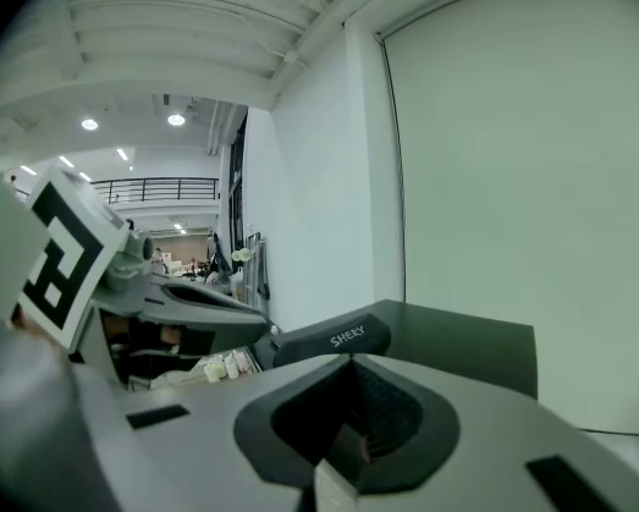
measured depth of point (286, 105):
139.4 centimetres
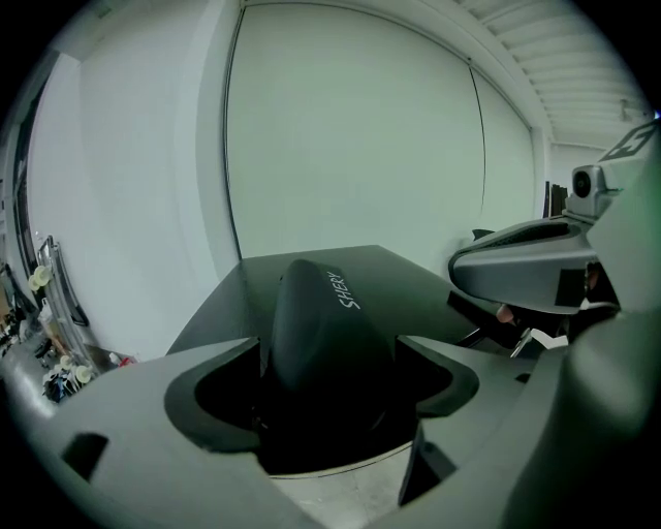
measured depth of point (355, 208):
76.2 centimetres
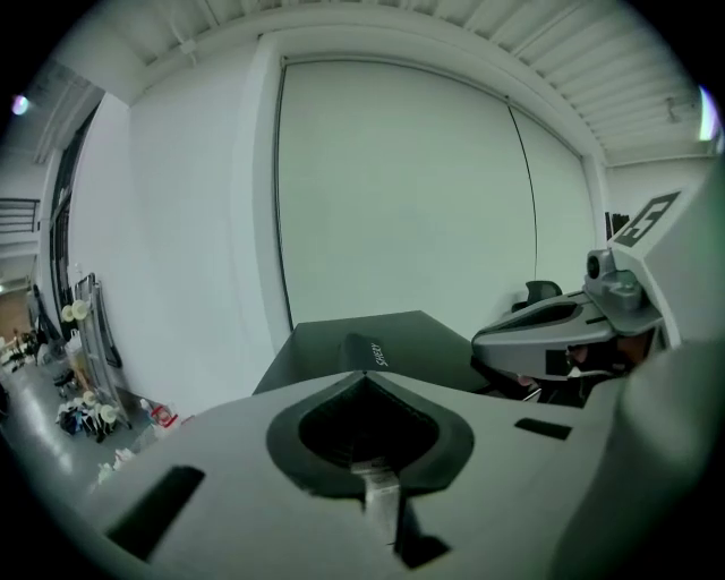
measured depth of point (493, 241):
90.8 centimetres
